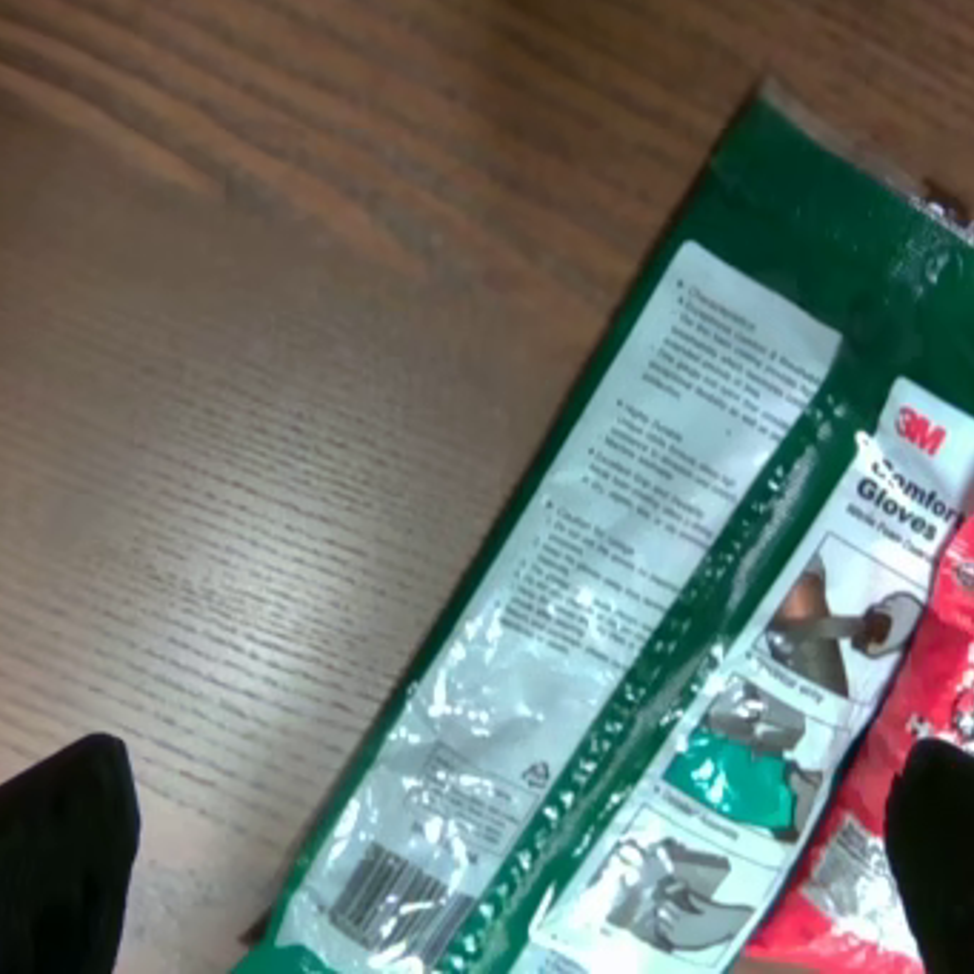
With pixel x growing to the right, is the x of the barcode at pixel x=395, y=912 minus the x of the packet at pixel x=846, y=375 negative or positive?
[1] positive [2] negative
[2] negative
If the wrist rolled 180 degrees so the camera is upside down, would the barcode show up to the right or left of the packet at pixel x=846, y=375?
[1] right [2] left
[1] right
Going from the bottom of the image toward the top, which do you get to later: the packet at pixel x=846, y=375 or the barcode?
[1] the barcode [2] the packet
[2] the packet
